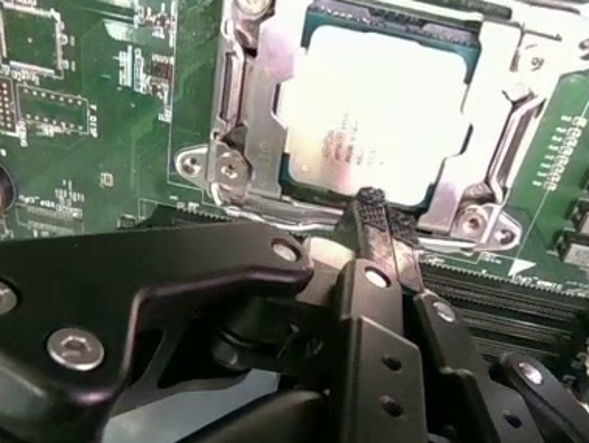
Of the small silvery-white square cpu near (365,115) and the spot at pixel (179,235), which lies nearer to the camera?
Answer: spot at pixel (179,235)
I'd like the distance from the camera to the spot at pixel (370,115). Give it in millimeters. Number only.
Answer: 159
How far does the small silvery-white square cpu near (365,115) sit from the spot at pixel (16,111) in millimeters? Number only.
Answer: 100
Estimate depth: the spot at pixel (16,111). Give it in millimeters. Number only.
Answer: 181
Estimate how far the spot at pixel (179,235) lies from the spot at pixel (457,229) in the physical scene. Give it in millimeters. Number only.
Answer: 96
